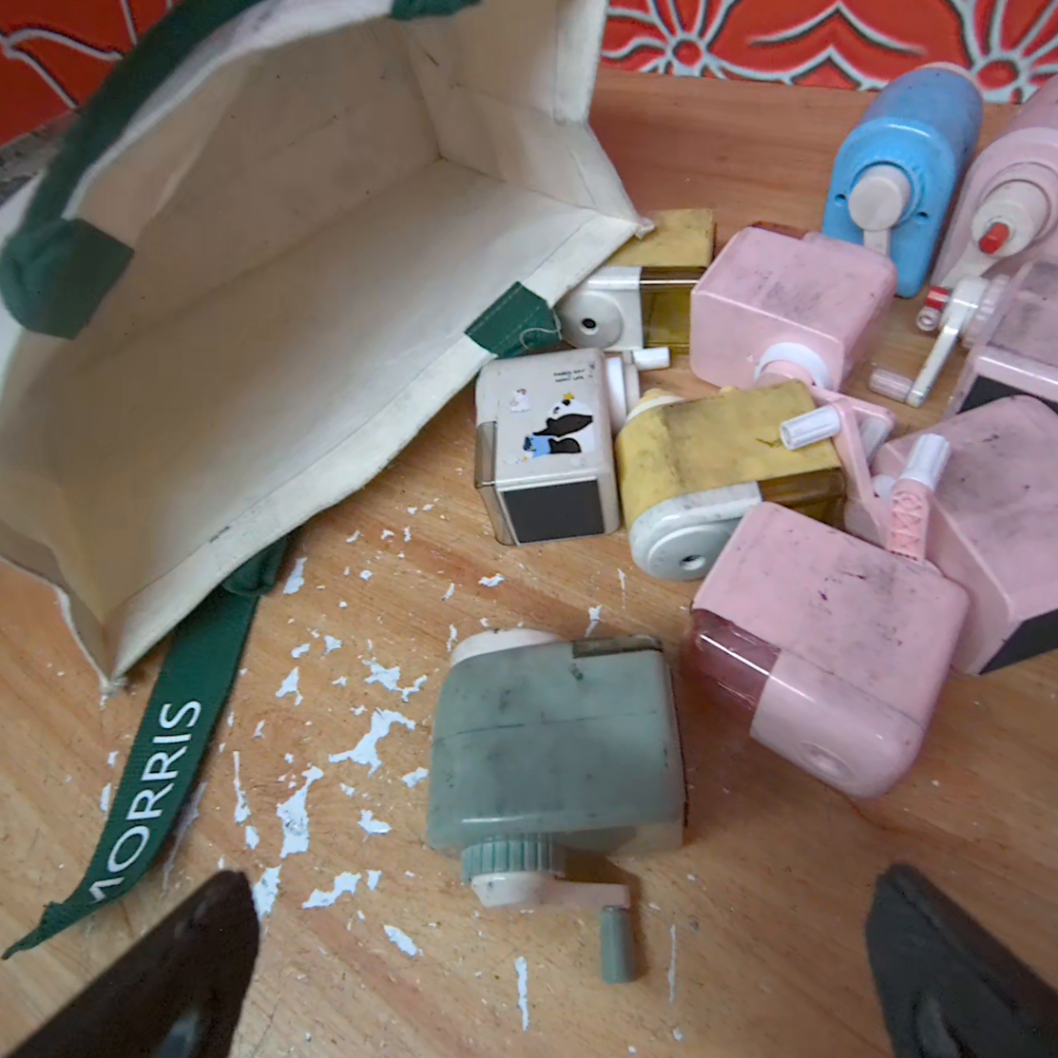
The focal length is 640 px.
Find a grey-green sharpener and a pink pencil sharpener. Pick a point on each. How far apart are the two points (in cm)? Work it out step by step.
Grey-green sharpener: pixel (556, 732), depth ≈ 20.2 cm
Pink pencil sharpener: pixel (822, 633), depth ≈ 20.7 cm
Gap across the image ≈ 9.1 cm
Depth gap = 20.7 - 20.2 = 0.5 cm
Straight-line distance = √(gap across the image² + depth gap²) = √(9.1² + 0.5²) = 9.1 cm
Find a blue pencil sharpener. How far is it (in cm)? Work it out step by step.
Pixel: (904, 154)
Opposite edges: (840, 149), (954, 190)
Apparent size = √((954 - 840)² + (190 - 149)²) = 121 px
Real size ≈ 5.6 cm
Distance = focal length × real size / apparent size = 640 × 5.6 / 121 = 29.6 cm
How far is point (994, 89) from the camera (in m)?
0.464
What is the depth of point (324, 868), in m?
0.249
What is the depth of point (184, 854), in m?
0.260
